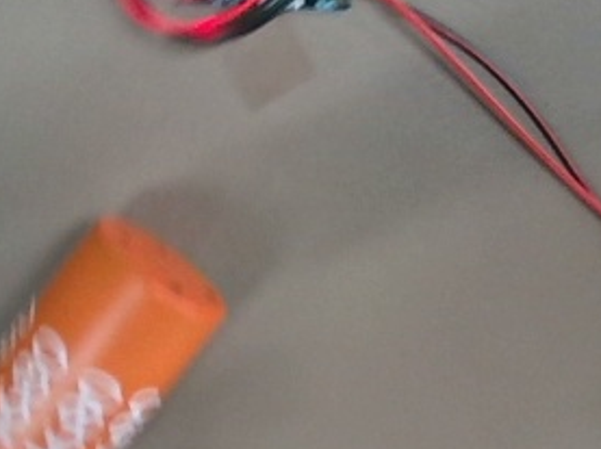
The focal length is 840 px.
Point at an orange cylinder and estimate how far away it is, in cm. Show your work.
Position in the image: (79, 374)
Endpoints: (11, 328), (136, 430)
Span in pixels = √((136 - 11)² + (430 - 328)²) = 161 px
Actual span ≈ 4.5 cm
Distance = focal length × actual span / span in pixels = 840 × 4.5 / 161 = 23.5 cm
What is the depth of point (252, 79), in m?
0.251
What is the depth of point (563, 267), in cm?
29.5
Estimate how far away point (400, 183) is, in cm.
27.2
